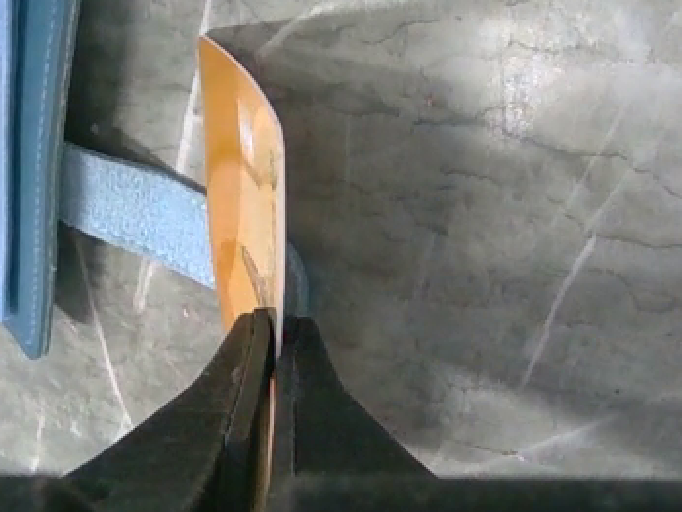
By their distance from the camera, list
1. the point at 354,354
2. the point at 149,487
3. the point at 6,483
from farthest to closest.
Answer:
the point at 354,354 > the point at 149,487 > the point at 6,483

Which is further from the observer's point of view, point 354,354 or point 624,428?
point 354,354

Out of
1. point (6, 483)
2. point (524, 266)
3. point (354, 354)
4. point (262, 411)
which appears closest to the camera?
point (6, 483)

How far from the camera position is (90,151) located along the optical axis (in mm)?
181

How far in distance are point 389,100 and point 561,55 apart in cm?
2.9

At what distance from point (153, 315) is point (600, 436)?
0.336 ft

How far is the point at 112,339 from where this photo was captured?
8.22 inches

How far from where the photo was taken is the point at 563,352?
0.137 metres

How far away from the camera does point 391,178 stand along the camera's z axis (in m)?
0.141

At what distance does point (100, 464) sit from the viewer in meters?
0.083

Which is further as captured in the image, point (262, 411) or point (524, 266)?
point (524, 266)

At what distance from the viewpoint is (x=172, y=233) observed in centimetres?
17.4

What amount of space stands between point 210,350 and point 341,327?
0.040 metres

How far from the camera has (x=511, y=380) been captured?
146mm

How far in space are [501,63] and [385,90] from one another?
0.020 meters

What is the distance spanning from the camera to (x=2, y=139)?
16.8cm

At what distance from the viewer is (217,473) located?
0.079 m

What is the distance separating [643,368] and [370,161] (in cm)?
5.4

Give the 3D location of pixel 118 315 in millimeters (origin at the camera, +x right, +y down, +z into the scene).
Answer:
(-54, 14, 203)

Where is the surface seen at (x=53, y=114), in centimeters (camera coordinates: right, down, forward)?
(-5.7, -2.8, 16.5)

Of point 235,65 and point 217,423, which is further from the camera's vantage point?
point 235,65

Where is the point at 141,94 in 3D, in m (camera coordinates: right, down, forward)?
(-0.040, -0.032, 0.165)

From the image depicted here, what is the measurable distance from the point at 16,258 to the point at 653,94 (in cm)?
14.0
